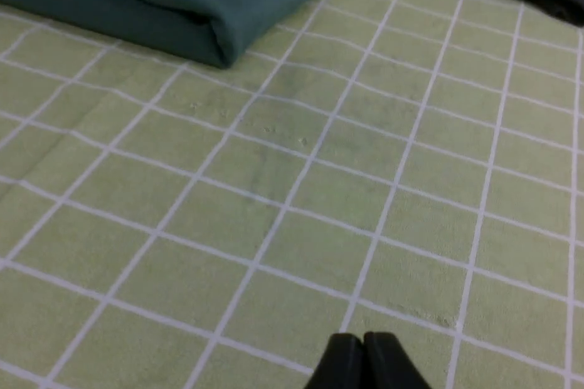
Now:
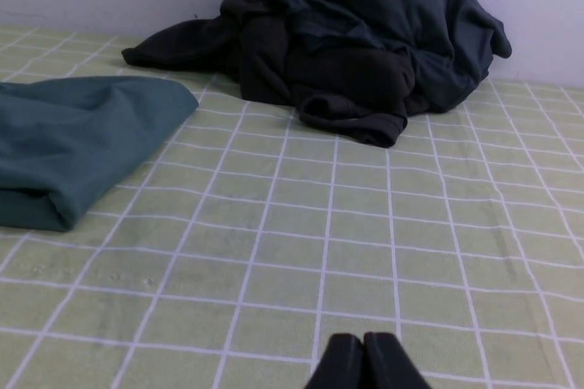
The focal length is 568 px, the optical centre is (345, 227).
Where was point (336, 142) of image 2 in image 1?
[521, 10]
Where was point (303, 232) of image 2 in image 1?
[472, 115]
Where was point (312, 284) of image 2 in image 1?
[477, 178]
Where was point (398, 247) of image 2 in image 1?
[580, 153]
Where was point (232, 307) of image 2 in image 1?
[387, 187]
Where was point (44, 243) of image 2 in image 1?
[201, 77]
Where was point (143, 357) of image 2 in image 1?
[294, 223]
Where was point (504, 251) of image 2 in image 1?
out of view
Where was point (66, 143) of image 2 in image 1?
out of view
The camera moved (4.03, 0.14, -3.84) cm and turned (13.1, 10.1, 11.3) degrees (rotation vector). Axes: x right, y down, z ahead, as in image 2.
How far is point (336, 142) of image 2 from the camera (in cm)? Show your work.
Match in image 1: (521, 10)
Lens distortion: small
With the camera's turn undone = (521, 10) rotated by (-13.1, -10.1, -11.3) degrees = (380, 135)
Parallax in x = 380 - 336 = 44 px
Pixels from centre = 380 - 345 = 35 px
Depth = (focal length × move right - pixels from centre × move ahead) / parallax = (568 × 4.03 - 35 × (-3.84)) / 44 = (2289.04 - (-134.4)) / 44 = 2423.44 / 44 = 55.1 cm
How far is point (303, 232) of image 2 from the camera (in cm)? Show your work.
Match in image 1: (472, 115)
Lens distortion: small
With the camera's turn undone = (472, 115) rotated by (-13.1, -10.1, -11.3) degrees = (358, 235)
Parallax in x = 358 - 303 = 55 px
Pixels from centre = 358 - 345 = 13 px
Depth = (focal length × move right - pixels from centre × move ahead) / parallax = (568 × 4.03 - 13 × (-3.84)) / 55 = (2289.04 - (-49.92)) / 55 = 2338.96 / 55 = 42.5 cm
